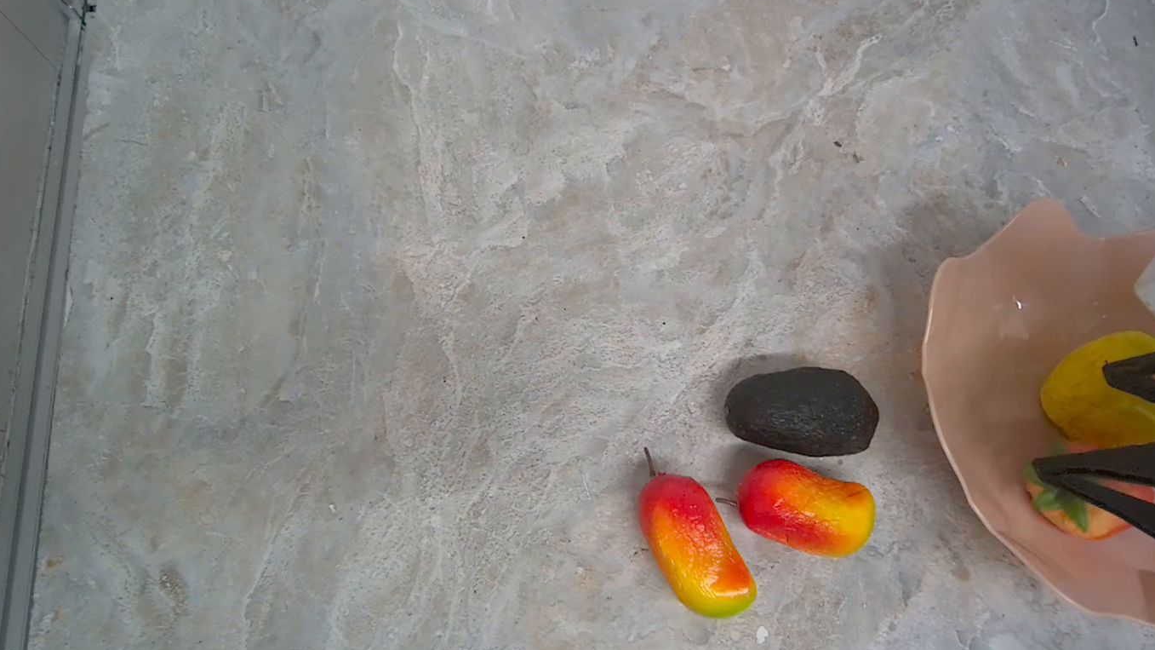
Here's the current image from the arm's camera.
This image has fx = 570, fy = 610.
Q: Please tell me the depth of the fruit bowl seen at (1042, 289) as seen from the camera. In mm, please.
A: Close to 414 mm.
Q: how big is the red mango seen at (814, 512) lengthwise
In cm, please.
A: Looks like 8 cm.
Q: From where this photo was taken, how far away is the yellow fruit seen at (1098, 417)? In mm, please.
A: 355 mm from the camera.
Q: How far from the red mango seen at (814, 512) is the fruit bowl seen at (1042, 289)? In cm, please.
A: I get 25 cm.
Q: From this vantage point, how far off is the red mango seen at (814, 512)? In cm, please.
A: About 33 cm from the camera.
